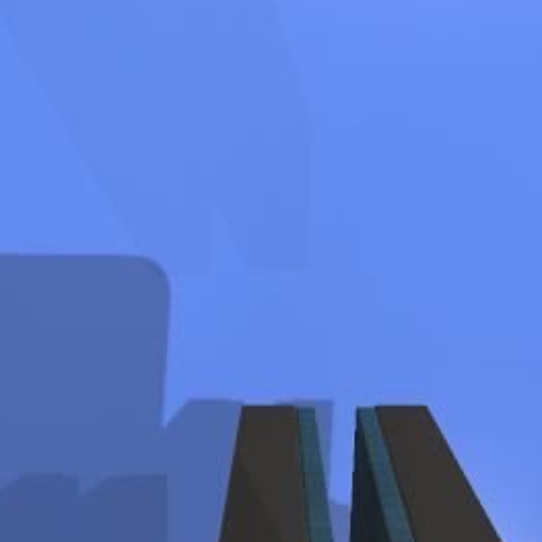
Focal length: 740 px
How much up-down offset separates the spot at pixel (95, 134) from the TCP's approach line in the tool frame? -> 41 mm up
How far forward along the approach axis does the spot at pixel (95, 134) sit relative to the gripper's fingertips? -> about 24 mm
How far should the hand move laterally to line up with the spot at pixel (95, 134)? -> 32 mm to the left
